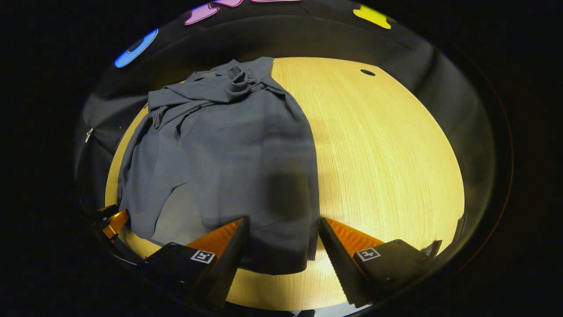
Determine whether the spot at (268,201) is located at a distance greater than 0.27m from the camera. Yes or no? No.
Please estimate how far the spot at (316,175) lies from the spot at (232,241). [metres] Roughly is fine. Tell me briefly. Roughly 0.12m in a straight line.
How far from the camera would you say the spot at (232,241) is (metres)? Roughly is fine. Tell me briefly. About 0.09m from the camera.
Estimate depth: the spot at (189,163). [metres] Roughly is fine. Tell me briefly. About 0.18m.
